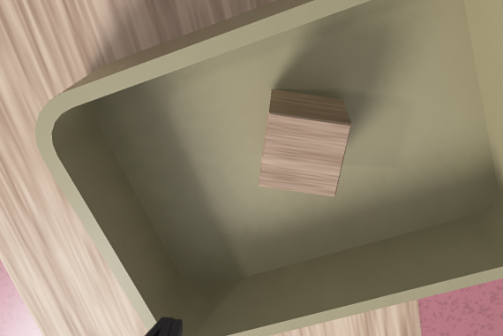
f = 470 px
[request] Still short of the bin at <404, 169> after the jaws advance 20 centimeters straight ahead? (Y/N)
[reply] N.
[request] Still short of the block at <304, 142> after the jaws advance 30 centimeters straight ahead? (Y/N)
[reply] N.
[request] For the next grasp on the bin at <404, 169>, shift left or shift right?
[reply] right
